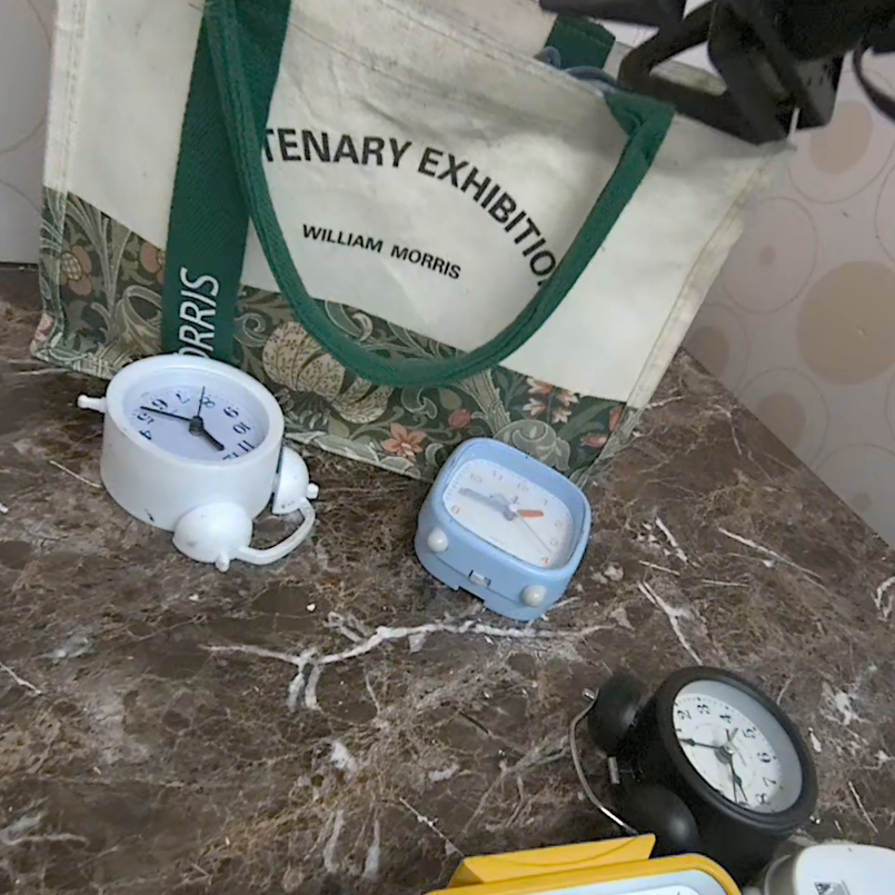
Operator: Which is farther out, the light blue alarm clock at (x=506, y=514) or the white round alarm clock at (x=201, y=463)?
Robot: The light blue alarm clock
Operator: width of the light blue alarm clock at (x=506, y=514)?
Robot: 8.8 cm
